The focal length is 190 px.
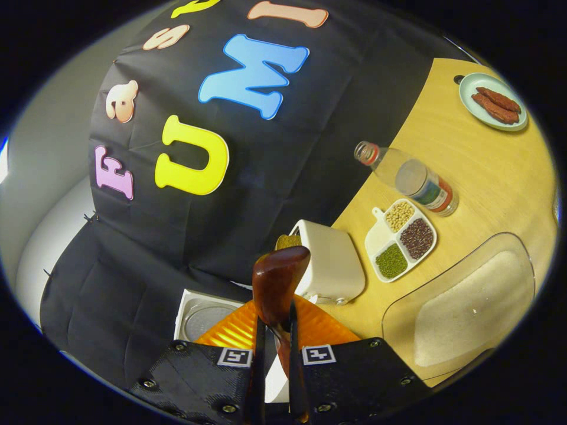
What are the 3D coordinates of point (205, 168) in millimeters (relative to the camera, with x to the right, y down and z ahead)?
(-283, -185, 642)

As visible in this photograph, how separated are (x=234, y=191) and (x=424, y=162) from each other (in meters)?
0.636

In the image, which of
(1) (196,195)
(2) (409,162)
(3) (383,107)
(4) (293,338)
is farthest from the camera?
(1) (196,195)

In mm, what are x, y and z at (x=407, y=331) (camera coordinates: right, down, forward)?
(229, 240, 219)

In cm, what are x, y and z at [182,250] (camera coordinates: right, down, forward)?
(-51.3, 22.1, 85.9)

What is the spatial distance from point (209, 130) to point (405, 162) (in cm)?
61.3

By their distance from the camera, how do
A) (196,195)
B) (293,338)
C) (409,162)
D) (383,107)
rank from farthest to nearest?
1. (196,195)
2. (383,107)
3. (409,162)
4. (293,338)

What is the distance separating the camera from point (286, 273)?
0.281 ft

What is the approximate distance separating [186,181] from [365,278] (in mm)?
702

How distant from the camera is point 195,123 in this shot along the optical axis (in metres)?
0.554

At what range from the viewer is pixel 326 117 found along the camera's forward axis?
0.536 m

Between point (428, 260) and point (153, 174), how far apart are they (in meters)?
0.938

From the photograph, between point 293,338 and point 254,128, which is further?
point 254,128

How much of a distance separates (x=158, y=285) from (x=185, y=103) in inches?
44.83

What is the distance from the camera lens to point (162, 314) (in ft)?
2.770

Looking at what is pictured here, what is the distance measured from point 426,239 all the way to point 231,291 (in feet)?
3.468

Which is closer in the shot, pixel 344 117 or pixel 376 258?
pixel 376 258

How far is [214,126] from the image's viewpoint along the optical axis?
0.568 meters

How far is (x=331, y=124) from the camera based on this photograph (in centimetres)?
55.2

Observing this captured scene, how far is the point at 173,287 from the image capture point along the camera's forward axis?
94.0 centimetres

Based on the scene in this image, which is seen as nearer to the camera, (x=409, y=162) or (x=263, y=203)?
(x=409, y=162)

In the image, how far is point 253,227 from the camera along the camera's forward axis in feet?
2.590

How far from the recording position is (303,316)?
0.347 feet
